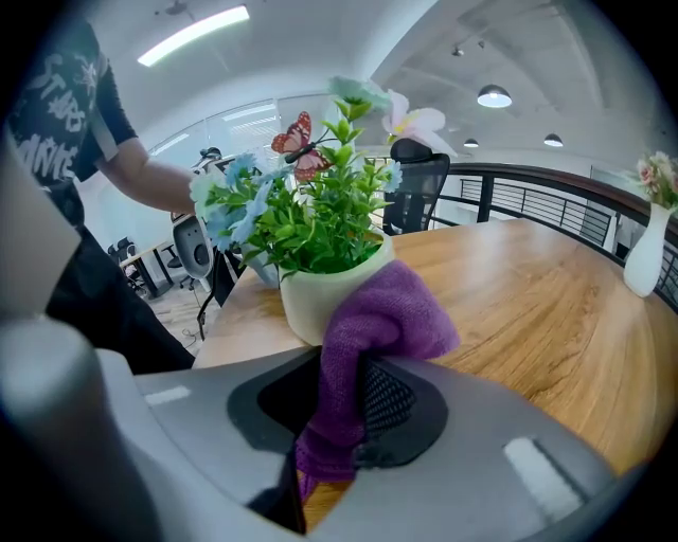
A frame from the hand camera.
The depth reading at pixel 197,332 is 44.1 in.
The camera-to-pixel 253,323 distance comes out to 7.2 in.
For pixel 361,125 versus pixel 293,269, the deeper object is pixel 361,125.
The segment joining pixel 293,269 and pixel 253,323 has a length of 4.7 in.
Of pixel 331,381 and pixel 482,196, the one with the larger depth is pixel 482,196.
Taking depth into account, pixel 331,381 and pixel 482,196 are 43.8 in apart.
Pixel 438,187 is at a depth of 27.8 in.
